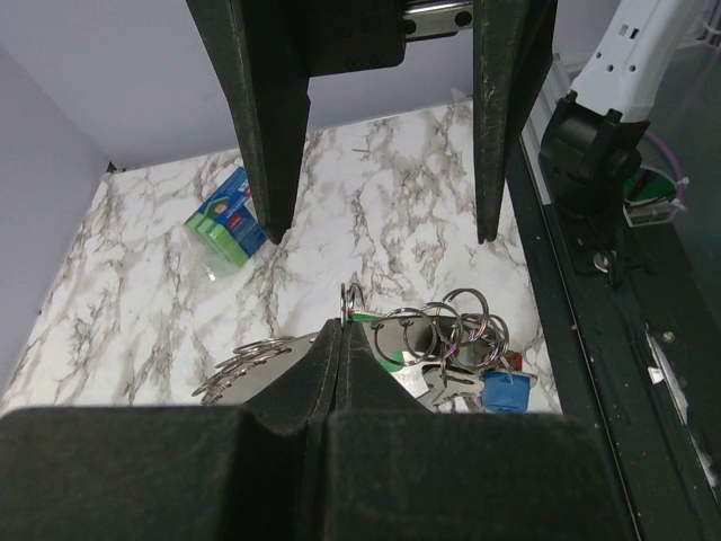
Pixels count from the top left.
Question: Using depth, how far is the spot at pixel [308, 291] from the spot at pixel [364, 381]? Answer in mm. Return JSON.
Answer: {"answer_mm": 484}

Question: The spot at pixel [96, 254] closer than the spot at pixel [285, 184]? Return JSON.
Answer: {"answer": false}

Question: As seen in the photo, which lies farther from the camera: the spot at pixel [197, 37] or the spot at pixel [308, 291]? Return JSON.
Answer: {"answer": "spot at pixel [197, 37]"}

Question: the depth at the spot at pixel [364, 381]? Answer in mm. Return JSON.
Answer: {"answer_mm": 93}

